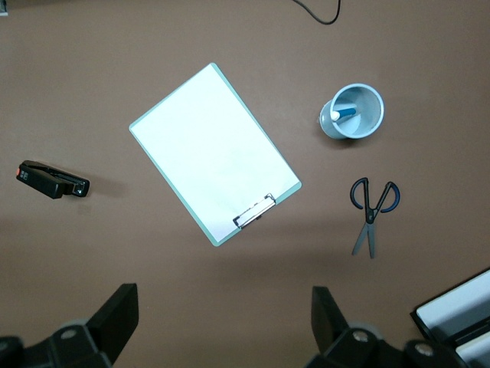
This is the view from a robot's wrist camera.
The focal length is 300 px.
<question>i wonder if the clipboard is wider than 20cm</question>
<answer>Yes</answer>
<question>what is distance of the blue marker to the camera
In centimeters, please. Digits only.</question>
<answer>51.4</answer>
